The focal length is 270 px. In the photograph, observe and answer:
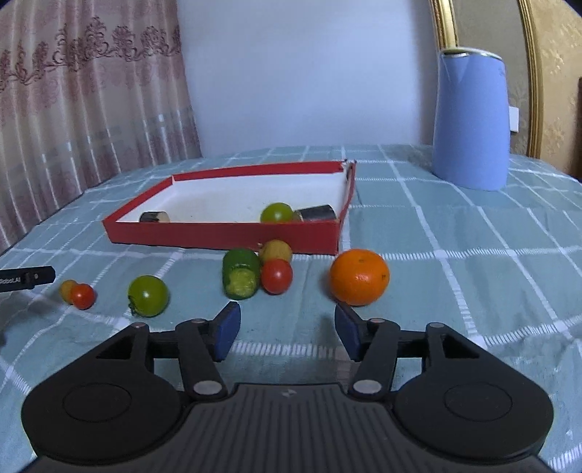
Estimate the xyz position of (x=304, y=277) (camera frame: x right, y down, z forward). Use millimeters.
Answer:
(14, 29, 222)

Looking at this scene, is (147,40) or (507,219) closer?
(507,219)

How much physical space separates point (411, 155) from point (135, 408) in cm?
60.0

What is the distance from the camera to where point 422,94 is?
819 millimetres

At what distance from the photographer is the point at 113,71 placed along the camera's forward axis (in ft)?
2.643

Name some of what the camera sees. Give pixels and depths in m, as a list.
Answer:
- red tray [226, 233]: 0.255 m
- blue jug [471, 122]: 0.309 m
- green tomato [276, 213]: 0.266 m
- red tomato [276, 275]: 0.200 m
- yellow fruit [276, 250]: 0.221 m

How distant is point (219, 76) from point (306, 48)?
453mm

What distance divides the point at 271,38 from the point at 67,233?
1.067 metres

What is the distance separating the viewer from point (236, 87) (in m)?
1.112

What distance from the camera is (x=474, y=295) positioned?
0.172 metres

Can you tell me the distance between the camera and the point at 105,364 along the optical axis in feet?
0.185

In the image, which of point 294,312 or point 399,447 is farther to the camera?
point 294,312

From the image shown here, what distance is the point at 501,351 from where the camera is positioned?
0.124 meters

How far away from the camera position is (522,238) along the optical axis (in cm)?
21.9

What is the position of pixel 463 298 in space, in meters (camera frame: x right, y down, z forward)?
(0.134, 0.042, 0.173)

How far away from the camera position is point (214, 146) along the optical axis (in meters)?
1.331

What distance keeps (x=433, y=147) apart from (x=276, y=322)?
0.406m

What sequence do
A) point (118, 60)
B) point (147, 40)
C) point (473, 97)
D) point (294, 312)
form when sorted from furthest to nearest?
point (147, 40)
point (118, 60)
point (473, 97)
point (294, 312)
